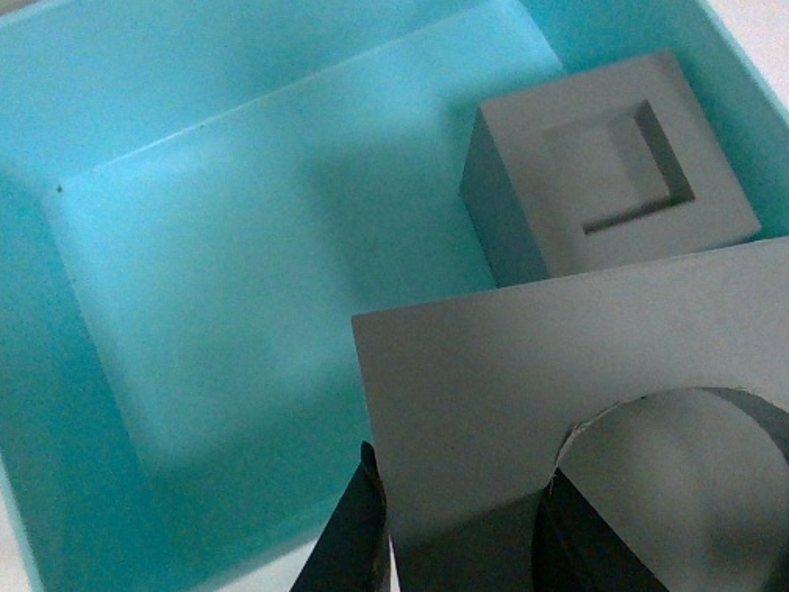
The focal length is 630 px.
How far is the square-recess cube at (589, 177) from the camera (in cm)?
28.1
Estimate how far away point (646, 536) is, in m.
0.102
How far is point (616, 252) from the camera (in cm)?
24.8
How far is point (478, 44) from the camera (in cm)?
36.2
